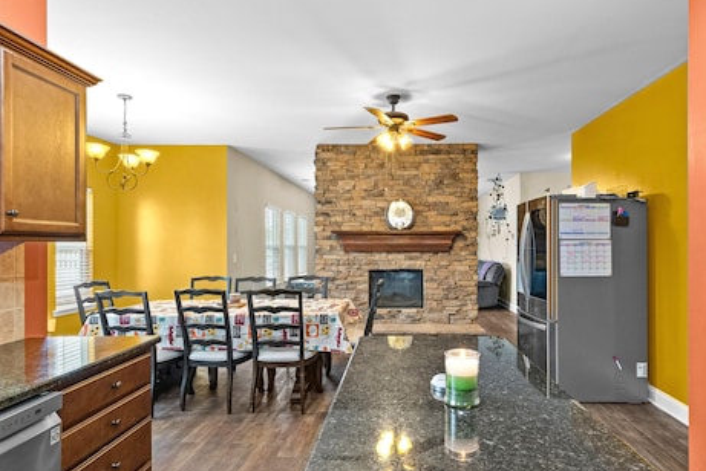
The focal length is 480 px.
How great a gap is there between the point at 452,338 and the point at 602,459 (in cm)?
115

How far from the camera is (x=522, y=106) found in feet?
14.3

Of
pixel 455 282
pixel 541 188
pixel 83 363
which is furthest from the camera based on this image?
pixel 541 188

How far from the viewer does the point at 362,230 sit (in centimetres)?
622

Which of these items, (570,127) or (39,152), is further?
(570,127)

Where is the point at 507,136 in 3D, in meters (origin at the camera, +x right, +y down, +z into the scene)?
(1.84, -1.17, 5.52)

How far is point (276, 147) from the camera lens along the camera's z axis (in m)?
6.43

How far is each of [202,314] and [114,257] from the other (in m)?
3.06

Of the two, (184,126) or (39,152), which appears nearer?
(39,152)

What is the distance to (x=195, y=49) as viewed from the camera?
335 cm

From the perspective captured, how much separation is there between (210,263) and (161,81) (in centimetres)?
271

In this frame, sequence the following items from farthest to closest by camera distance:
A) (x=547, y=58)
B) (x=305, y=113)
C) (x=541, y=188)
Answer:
(x=541, y=188)
(x=305, y=113)
(x=547, y=58)

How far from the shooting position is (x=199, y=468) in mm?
2793

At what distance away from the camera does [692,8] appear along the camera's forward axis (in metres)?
2.12

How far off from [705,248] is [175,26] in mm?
3119

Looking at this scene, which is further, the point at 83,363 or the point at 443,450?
the point at 83,363

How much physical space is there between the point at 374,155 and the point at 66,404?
5.01 meters

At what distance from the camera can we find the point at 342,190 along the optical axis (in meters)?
6.33

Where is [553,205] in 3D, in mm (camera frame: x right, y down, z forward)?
(1579, -234, 3619)

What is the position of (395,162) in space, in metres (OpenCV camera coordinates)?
(0.58, -0.95, 6.23)

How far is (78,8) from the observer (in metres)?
2.82

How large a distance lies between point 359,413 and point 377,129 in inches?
158

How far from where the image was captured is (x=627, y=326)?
3605mm
